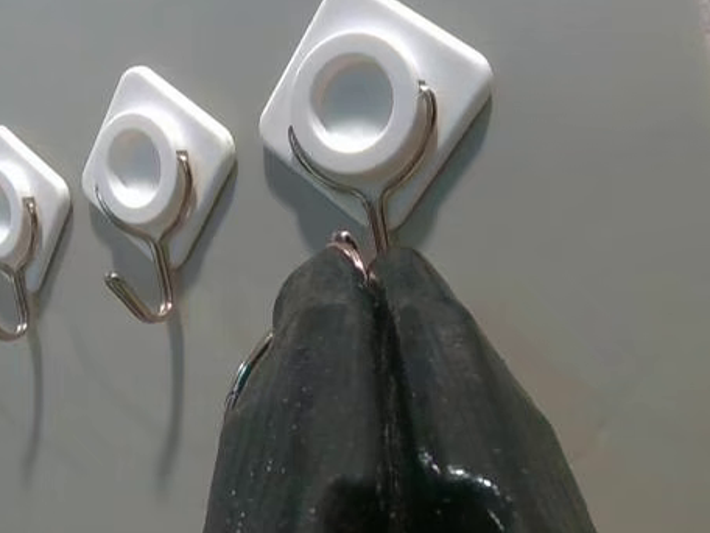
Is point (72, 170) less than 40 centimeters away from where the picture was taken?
yes
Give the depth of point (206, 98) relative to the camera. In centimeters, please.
15.4 centimeters
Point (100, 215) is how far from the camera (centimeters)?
17.8 centimeters
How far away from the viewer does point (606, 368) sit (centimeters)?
12.1 centimeters
